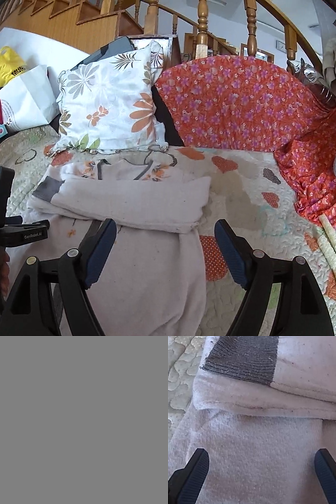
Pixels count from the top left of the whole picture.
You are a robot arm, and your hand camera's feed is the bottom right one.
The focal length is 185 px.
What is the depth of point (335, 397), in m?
0.159
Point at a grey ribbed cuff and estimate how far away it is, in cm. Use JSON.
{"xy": [243, 354], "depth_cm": 19.0}
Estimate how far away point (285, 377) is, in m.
0.172
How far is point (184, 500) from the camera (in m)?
0.076
